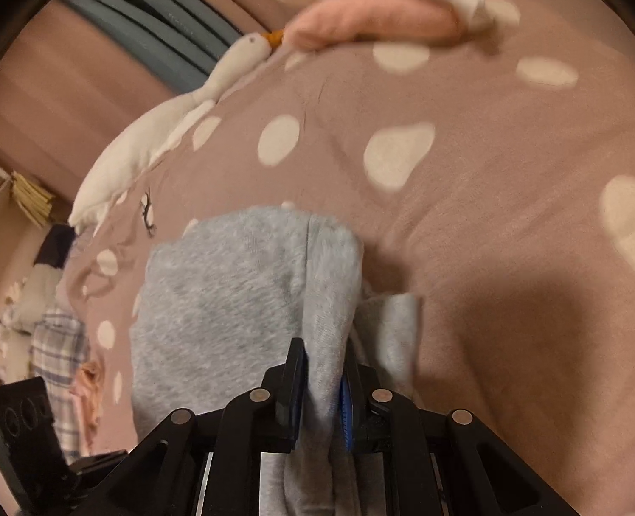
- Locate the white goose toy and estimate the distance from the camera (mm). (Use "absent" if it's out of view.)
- [165, 128], 533 millimetres
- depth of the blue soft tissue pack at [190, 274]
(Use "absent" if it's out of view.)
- absent
